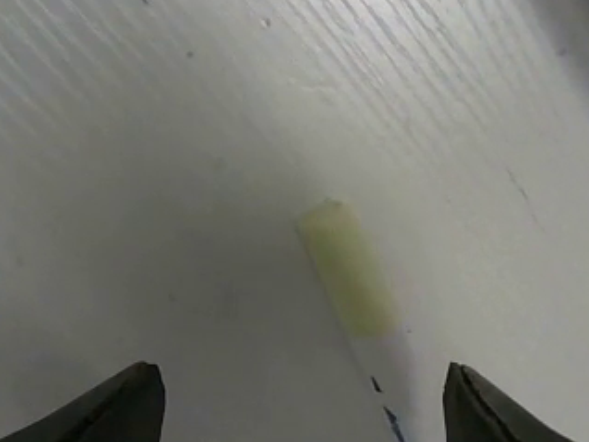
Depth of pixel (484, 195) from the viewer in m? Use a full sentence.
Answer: Pixel (484, 195) appears at a camera distance of 0.169 metres.
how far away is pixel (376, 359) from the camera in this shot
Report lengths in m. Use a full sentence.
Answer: In this image, the depth of pixel (376, 359) is roughly 0.177 metres.
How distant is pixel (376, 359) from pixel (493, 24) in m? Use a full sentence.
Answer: A straight line from pixel (493, 24) to pixel (376, 359) would be 0.082 metres long.
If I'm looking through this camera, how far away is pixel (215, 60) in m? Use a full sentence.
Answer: Pixel (215, 60) appears at a camera distance of 0.158 metres.
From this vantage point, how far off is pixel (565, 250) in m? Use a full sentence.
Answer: From where the picture was taken, pixel (565, 250) is about 0.173 metres away.
